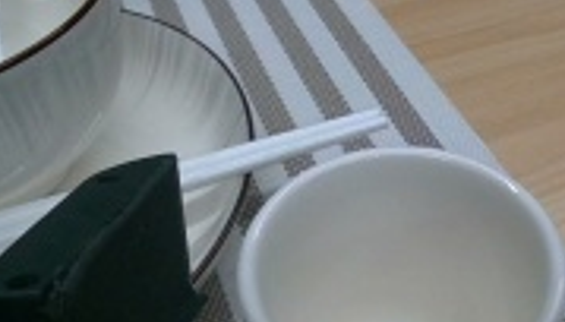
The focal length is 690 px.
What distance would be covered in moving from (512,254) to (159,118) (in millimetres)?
158

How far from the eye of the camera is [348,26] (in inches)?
12.32

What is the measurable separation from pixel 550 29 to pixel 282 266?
0.210 m

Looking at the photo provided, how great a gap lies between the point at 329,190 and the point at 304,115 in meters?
0.125

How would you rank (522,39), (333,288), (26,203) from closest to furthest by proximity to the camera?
(333,288), (26,203), (522,39)

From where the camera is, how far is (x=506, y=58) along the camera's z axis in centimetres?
28.6

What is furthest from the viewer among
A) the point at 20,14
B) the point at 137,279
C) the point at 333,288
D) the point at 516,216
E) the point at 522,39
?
the point at 522,39

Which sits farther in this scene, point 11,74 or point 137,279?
point 11,74

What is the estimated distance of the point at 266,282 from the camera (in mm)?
137

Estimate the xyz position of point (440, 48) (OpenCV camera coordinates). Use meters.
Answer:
(0.069, -0.048, 0.295)

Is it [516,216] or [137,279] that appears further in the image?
[516,216]

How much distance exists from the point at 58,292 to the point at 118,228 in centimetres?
1.4

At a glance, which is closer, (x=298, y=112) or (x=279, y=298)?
(x=279, y=298)

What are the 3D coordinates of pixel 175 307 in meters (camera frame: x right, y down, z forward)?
(-0.015, 0.022, 0.103)

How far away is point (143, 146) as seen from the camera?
0.856 ft

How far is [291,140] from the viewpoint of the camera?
0.204m

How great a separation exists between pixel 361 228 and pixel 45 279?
0.308ft

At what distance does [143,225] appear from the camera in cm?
9.3

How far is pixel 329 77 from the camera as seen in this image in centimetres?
28.8

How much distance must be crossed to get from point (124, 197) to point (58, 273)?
18 millimetres

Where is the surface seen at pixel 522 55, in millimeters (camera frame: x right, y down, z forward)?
(103, -46, 286)

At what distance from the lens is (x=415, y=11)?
318mm

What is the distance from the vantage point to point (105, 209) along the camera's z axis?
0.296 feet
